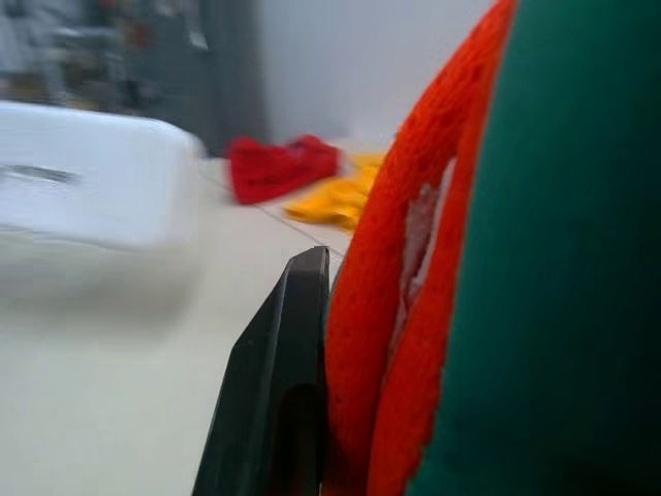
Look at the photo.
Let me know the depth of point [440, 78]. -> Approximately 6.5 centimetres
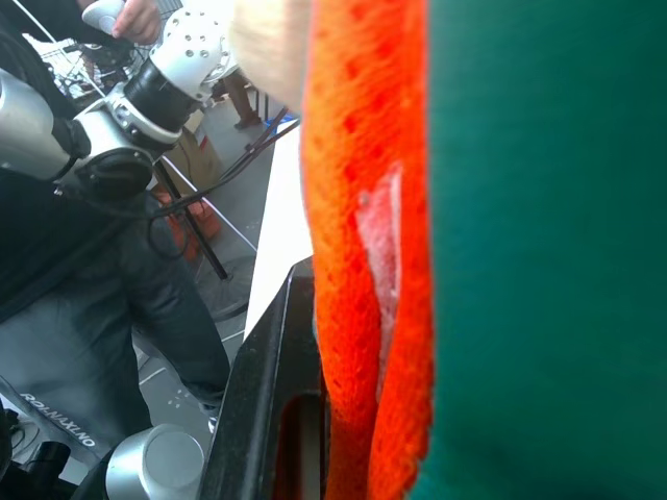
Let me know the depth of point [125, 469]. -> Approximately 37.1 centimetres
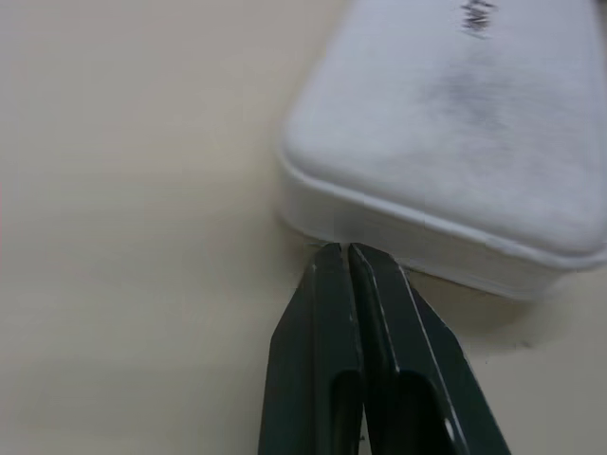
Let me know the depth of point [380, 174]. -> Approximately 8.0 centimetres
